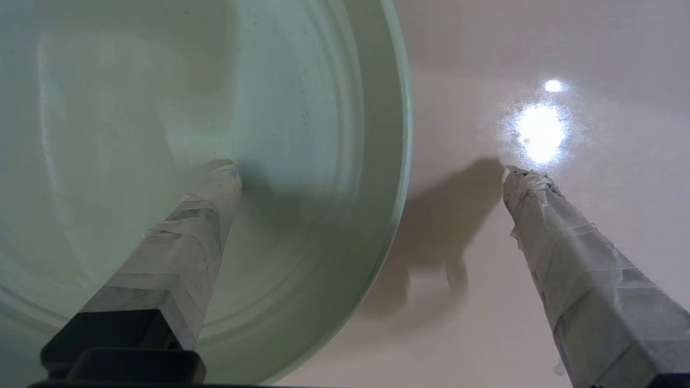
Estimate the camera's range to point column 177, row 106. Reply in plain English.
Point column 177, row 106 sits about 19.0 centimeters away.

What's the length of the vector from point column 122, row 208 to point column 379, row 357? Reply in plain English.
It comes to 18.0 centimeters.

From where this photo was taken, how far away is point column 122, row 208? Reply in plain English.
It's about 19.4 centimeters away.

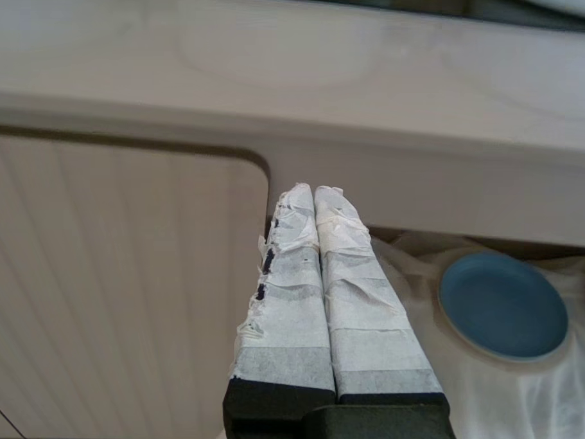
Estimate the camera's range to point column 114, row 378. Reply in plain English.
Point column 114, row 378 sits about 53.9 centimeters away.

What's the length of the vector from point column 504, row 105 to point column 170, row 380? Reply in plain English.
It comes to 48.9 centimeters.

From where this photo was taken, how far away is point column 190, row 242? Reply in plain English.
It's about 37.2 centimeters away.

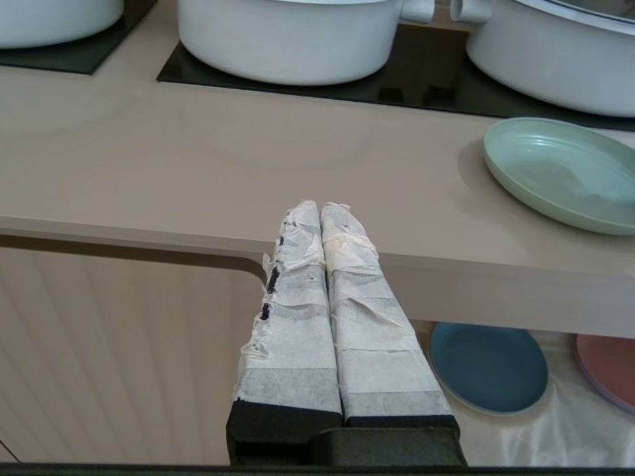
Estimate the camera's range to point column 90, row 58. Reply in plain English.
Point column 90, row 58 sits about 54.4 centimeters away.

What's the length of the vector from point column 438, row 43 to point column 103, row 39? Reply in plain English.
It comes to 52.5 centimeters.

From where this photo was taken, how far away is point column 512, row 432? Reply in plain English.
It's about 69.9 centimeters away.

